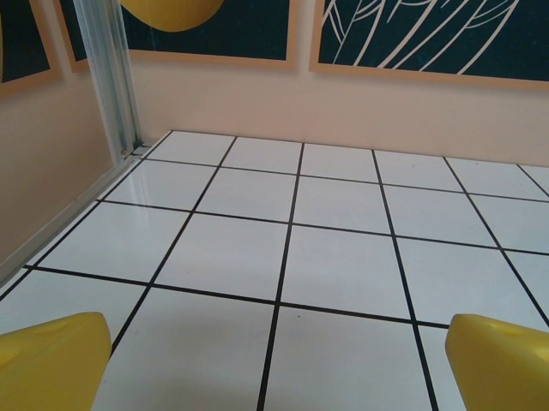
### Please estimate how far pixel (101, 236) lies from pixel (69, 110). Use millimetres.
approximately 201 mm

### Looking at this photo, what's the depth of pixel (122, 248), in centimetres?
approximately 29.5 cm

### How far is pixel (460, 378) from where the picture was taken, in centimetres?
approximately 8.6 cm

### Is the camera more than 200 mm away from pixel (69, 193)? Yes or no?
yes

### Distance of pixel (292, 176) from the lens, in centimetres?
approximately 41.4 cm

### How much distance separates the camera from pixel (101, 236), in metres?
approximately 0.307 m

